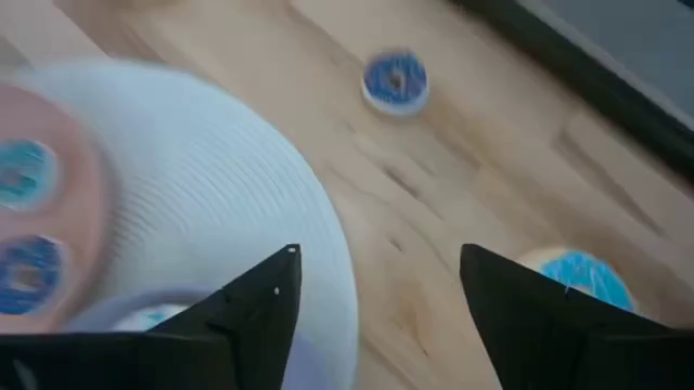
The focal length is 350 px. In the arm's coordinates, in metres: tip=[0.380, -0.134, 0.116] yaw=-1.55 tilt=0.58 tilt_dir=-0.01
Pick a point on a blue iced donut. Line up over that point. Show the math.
Blue iced donut: at (29, 252)
Going straight down, the gripper lands at: (359, 267)
Error right in the image ~ -0.200 m
Error up in the image ~ 0.007 m
Image right, in the arm's axes = (cos(yaw), sin(yaw)) = (cos(-1.55), sin(-1.55)) = (0.021, -1.000)
Image up, in the arm's axes = (-sin(yaw), cos(yaw)) = (1.000, 0.021)
Move = error right * image right + error up * image up = -0.200 * (0.021, -1.000) + 0.007 * (1.000, 0.021) = (0.003, 0.200) m
New position = tip + move = (0.380, -0.134) + (0.003, 0.200) = (0.383, 0.066) m
Distance to move = sqrt(0.003**2 + 0.200**2) = 0.200 m
Lined up to begin with (within 0.02 m)? 0.200 >= 0.02, so no
